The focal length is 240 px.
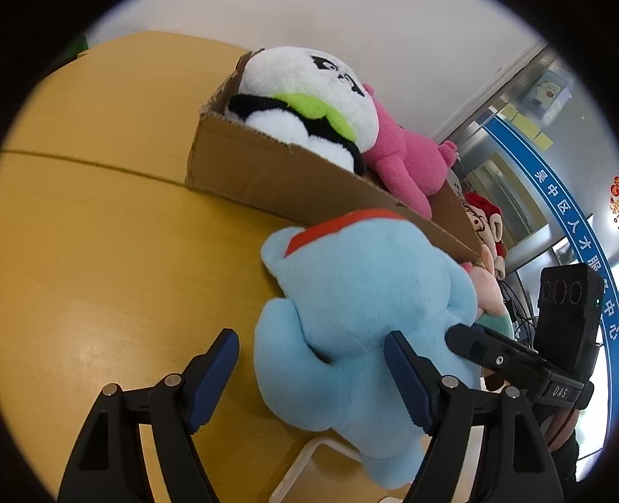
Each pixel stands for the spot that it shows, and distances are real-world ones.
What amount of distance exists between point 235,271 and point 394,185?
28.0cm

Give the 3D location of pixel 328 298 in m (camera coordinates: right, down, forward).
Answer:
(0.010, 0.017, 0.123)

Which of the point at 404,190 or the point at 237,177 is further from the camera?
the point at 404,190

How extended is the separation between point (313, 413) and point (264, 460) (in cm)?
5.1

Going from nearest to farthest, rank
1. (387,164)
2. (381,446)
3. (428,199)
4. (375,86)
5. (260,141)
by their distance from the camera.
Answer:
(381,446), (260,141), (387,164), (428,199), (375,86)

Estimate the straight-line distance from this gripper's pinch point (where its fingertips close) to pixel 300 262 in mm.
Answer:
39

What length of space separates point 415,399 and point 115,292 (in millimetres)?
164

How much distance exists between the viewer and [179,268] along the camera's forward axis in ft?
0.46

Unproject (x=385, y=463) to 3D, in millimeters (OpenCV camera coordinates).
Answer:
(43, 113, 96)

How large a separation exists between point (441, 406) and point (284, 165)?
0.527 ft

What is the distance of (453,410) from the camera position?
0.177 ft

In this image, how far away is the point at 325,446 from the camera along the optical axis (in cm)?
13.0

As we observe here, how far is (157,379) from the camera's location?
0.10 metres

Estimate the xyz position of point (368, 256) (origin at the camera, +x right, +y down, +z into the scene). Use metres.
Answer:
(0.030, -0.005, 0.122)

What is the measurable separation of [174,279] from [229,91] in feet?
0.61

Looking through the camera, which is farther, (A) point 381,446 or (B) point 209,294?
(B) point 209,294

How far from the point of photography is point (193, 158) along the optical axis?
144mm

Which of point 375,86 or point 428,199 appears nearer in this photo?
point 428,199

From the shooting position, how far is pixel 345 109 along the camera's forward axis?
0.18 meters

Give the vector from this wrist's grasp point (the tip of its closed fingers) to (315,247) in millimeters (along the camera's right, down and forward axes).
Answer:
(3, -46, 7)

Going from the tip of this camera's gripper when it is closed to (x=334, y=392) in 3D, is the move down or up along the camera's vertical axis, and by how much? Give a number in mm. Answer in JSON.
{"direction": "down", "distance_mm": 31}

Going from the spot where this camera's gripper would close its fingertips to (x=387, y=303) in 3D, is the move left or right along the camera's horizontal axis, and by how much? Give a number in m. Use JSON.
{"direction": "right", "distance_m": 0.040}

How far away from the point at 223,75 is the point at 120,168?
327 mm

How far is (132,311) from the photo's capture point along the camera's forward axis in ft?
0.36

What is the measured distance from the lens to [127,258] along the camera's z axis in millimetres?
120

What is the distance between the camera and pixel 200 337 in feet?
0.41

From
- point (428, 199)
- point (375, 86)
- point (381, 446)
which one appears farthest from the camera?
point (375, 86)
